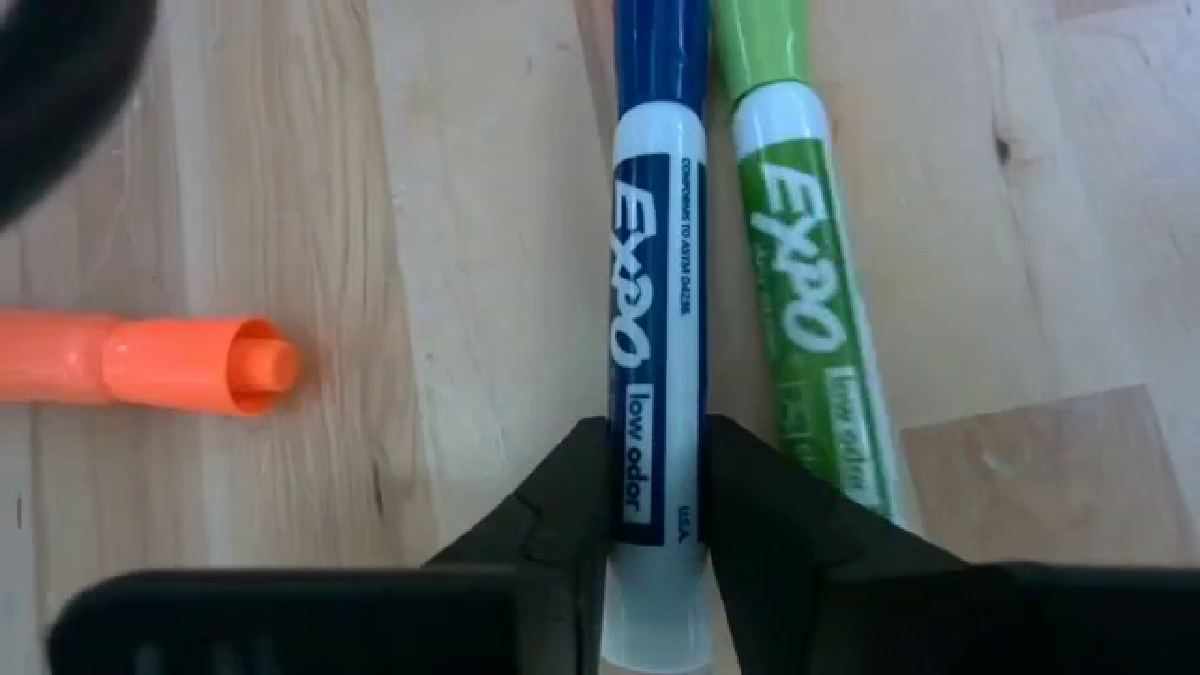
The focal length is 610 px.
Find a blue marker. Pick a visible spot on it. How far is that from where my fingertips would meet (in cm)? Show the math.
Where the fingertips would meet: at (660, 449), depth ≈ 11.0 cm
Blue marker: at (657, 608), depth ≈ 8.8 cm
Forward = object depth − fingertip depth = 8.8 − 11.0 = -2.2 cm
Right of the fingertips ≈ -0.2 cm
Down from the fingertips ≈ 2.0 cm
Total distance = √(forward² + right² + down²) = √((-2.2)² + (-0.2)² + 2.0²) = 3.0 cm
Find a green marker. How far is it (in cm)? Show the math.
Pixel: (835, 430)
Edges: (757, 271), (851, 253)
Apparent size = √((851 − 757)² + (271 − 253)²) = 96 px
Actual size ≈ 1.6 cm
Distance = focal length × actual size ÷ apparent size = 610 × 1.6 ÷ 96 = 10.2 cm
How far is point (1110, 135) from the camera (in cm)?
11.8
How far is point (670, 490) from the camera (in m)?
0.090
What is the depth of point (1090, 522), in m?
0.107
